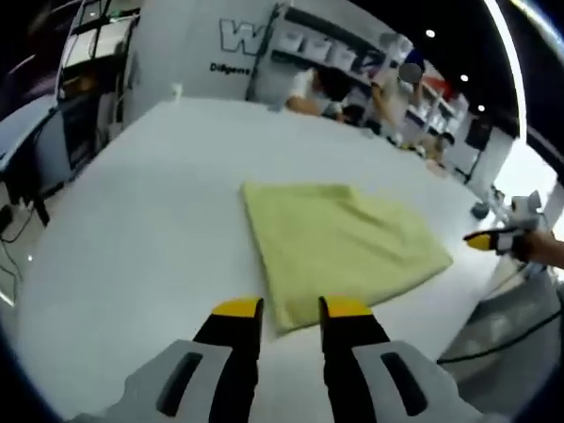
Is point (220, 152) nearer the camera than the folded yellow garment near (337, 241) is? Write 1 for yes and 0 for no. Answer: 0
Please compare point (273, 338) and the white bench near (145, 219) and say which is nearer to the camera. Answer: point (273, 338)
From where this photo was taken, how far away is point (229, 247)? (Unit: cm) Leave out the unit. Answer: 21.3
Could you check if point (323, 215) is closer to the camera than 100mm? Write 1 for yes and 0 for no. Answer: 0
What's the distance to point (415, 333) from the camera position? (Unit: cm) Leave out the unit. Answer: 16.3
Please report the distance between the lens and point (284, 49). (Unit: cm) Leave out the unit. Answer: 157.5
